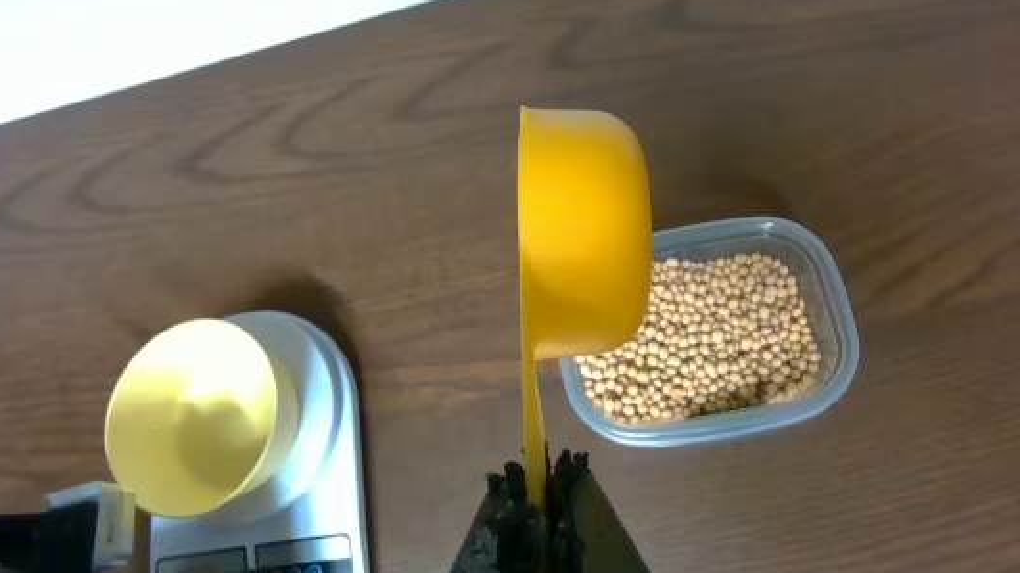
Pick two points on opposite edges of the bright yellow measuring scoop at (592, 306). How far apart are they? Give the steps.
Real size ≈ 2.2 cm
Edges: (522, 306), (645, 306)
Size in the image = 645 - 522 = 123 px
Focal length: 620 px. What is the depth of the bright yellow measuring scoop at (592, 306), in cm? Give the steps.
Depth = focal length · real size / size in the image = 620 · 2.2 / 123 = 11.1 cm
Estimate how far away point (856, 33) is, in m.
0.462
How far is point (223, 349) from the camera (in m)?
0.404
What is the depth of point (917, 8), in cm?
45.9
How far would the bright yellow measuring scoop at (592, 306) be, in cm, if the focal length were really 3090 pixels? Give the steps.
Depth = focal length · real size / size in the image = 3090 · 2.2 / 123 = 55.3 cm
